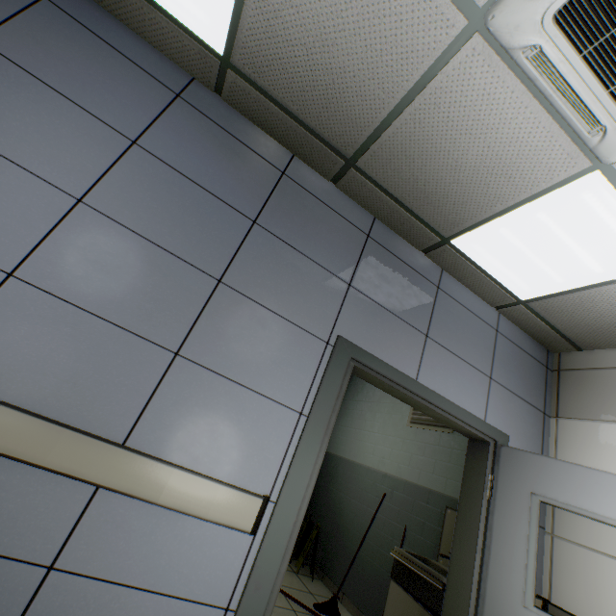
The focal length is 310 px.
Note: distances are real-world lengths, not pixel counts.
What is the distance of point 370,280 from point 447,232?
72 centimetres

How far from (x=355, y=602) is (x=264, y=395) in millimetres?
3706

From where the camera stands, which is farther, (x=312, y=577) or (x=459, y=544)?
(x=312, y=577)

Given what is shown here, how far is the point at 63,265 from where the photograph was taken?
5.00 feet

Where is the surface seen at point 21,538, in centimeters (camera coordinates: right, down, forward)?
(-117, 94, 125)

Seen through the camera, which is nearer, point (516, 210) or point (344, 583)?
point (516, 210)

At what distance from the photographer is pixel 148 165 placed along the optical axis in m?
1.82

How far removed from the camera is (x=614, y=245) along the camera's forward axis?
201cm

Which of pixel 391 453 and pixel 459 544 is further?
pixel 391 453

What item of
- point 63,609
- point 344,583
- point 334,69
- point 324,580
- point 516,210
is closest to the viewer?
point 63,609

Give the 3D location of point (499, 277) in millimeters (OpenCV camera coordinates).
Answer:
(1637, -260, 2639)

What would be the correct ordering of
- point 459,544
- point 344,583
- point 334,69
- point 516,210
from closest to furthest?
1. point 334,69
2. point 516,210
3. point 459,544
4. point 344,583

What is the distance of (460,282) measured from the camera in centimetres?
288

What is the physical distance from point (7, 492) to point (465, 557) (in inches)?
112

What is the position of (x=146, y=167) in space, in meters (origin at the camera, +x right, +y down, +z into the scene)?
(-0.95, -0.83, 1.81)

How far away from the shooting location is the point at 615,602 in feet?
7.02

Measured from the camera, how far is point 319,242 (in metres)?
2.26

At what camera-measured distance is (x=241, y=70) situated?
6.33ft

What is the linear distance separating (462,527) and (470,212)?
2419mm

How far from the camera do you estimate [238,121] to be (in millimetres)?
2174

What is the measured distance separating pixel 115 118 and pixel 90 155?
291mm

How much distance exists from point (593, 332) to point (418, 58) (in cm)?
280

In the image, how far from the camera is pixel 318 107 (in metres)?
1.95
